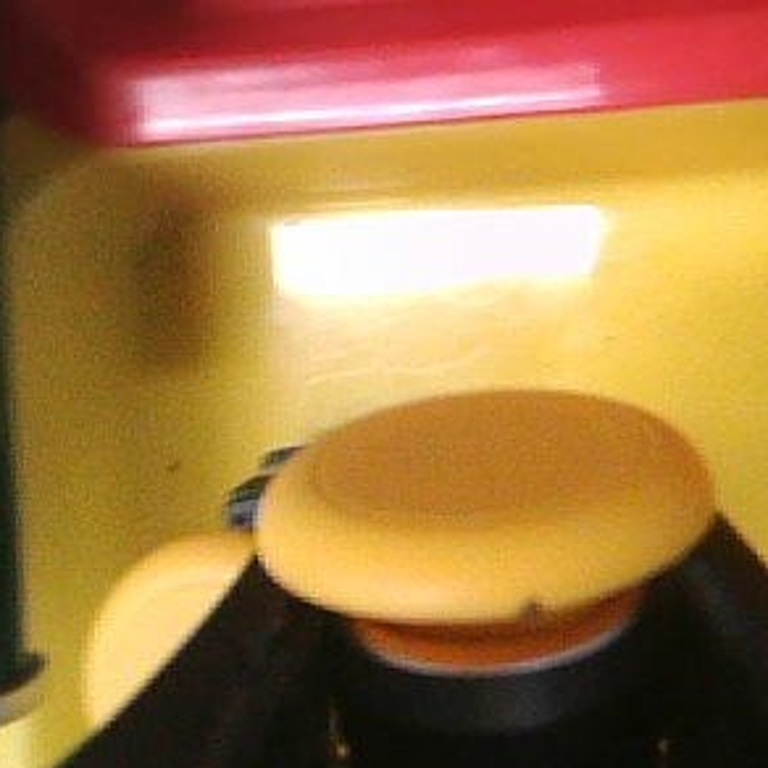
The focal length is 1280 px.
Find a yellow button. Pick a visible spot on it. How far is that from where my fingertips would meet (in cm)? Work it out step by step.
Where the fingertips would meet: at (511, 616), depth: about 11.7 cm
Yellow button: at (485, 506), depth: about 9.7 cm
Ahead = object depth - fingertip depth = 9.7 - 11.7 = -2.0 cm
Right of the fingertips: about -0.2 cm
Down from the fingertips: about -1.4 cm
Distance = sqrt(ahead^2 + right^2 + down^2) = sqrt((-2.0)^2 + (-0.2)^2 + (-1.4)^2) = 2.4 cm
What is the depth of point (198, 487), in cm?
24.5
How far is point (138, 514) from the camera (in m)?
0.245
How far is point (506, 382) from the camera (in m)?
0.233
